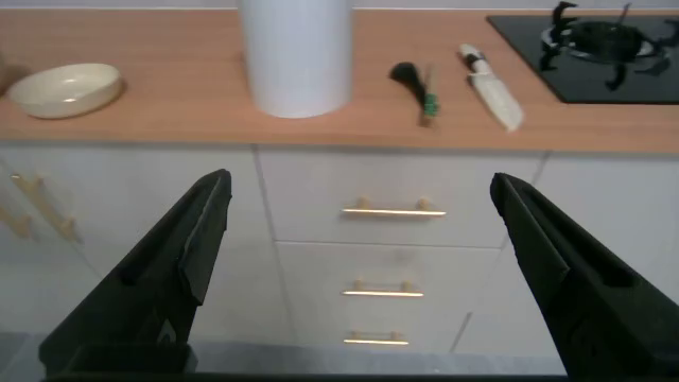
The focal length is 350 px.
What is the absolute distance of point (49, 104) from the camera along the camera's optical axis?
18.08 inches

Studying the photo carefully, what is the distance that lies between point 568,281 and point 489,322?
0.853 meters

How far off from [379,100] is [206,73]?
0.912 ft

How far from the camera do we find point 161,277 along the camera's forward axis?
3.31 inches

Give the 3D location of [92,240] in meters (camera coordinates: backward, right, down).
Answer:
(-0.691, -0.493, 0.099)

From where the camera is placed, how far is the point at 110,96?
49.4 cm

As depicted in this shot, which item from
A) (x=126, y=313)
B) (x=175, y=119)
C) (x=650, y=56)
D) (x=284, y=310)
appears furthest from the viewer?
(x=284, y=310)

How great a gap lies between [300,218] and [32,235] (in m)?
0.558

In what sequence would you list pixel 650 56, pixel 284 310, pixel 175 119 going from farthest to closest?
pixel 284 310, pixel 650 56, pixel 175 119

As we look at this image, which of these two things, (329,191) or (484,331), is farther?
(484,331)

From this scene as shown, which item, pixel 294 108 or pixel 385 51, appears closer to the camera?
pixel 294 108

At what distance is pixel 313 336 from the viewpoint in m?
0.980

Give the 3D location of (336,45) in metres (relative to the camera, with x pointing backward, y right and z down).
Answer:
(-0.443, -0.004, -0.185)

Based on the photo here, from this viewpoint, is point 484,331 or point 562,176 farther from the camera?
point 484,331

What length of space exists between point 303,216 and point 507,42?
20.32 inches

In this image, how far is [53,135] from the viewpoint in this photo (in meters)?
0.463

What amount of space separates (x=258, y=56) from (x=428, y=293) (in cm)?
58.7

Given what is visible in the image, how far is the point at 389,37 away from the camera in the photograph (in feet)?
2.186

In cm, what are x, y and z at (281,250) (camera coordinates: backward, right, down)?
(-67.4, -11.2, 11.6)

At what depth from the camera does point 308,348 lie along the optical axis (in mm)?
977

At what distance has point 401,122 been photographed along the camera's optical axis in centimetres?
46.9

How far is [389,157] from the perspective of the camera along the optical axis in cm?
49.1

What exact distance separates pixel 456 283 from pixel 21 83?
0.820 m
